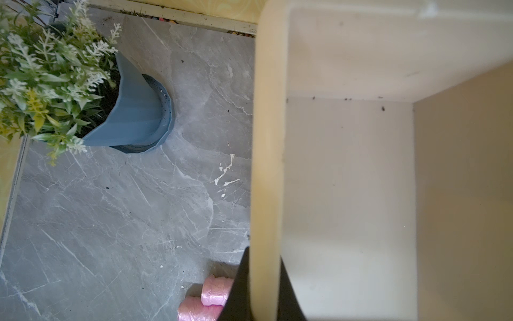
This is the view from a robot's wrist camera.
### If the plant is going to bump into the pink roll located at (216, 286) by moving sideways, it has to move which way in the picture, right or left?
Right.

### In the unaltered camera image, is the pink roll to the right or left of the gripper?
Left.

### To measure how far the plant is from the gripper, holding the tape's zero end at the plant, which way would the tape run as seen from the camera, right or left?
Right.

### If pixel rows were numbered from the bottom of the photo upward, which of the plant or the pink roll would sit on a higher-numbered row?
The plant.

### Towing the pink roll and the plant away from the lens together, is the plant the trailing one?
Yes.

